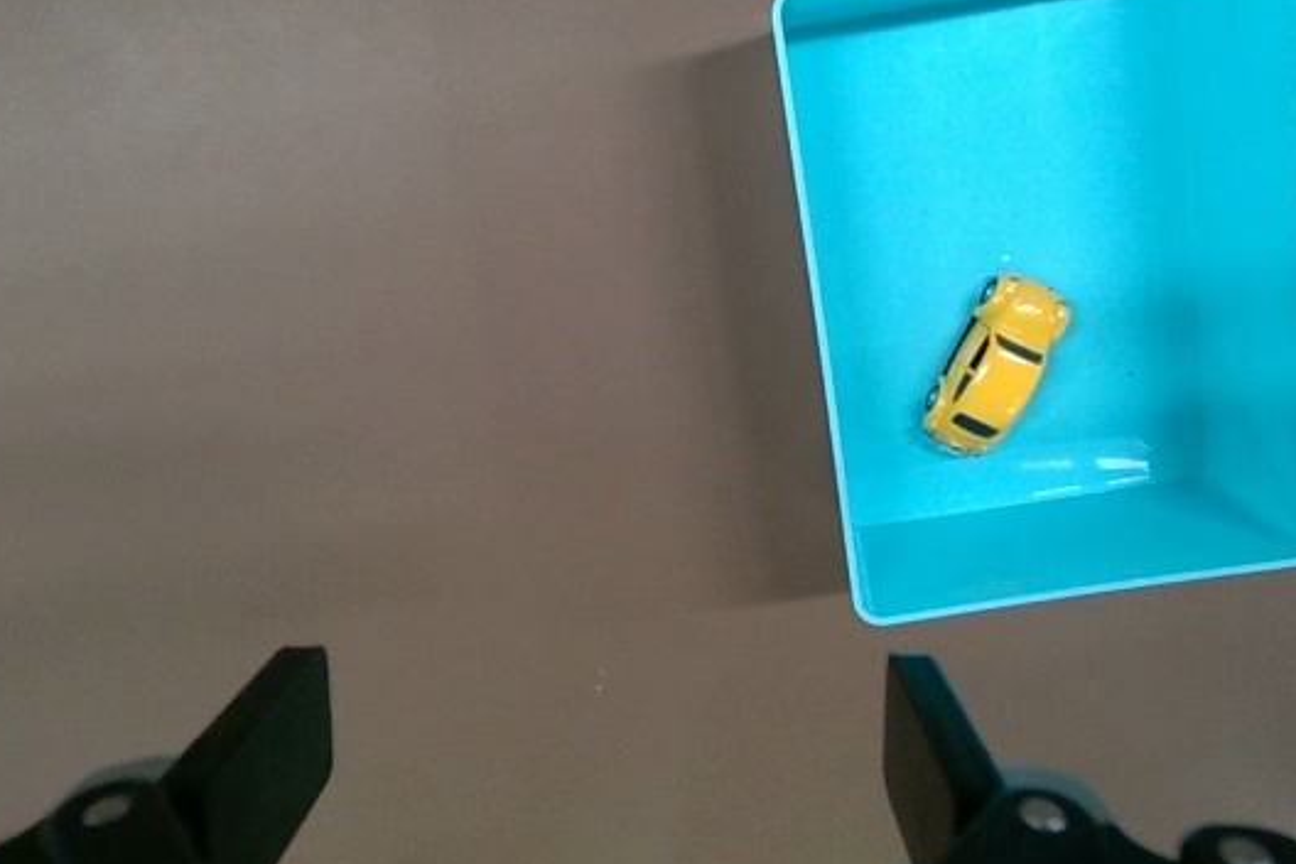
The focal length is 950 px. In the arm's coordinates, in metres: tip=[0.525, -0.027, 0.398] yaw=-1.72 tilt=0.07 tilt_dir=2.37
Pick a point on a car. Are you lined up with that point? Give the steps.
Car: pixel (997, 364)
Going straight down, the gripper lands at: (680, 314)
Offset right in the image ≈ 0.178 m
Offset up in the image ≈ -0.024 m
Image right, in the arm's axes = (cos(yaw), sin(yaw)) = (cos(-1.72), sin(-1.72)) = (-0.149, -0.989)
Image up, in the arm's axes = (-sin(yaw), cos(yaw)) = (0.989, -0.149)
Move = offset right × image right + offset up × image up = 0.178 × (-0.149, -0.989) + (-0.024) × (0.989, -0.149) = (-0.050, -0.172) m
Target = tip + move = (0.525, -0.027) + (-0.050, -0.172) = (0.475, -0.199) m
Distance to move = √((-0.050)² + (-0.172)²) = 0.179 m
Lined up (within 0.02 m)? 0.179 ≥ 0.02, so no
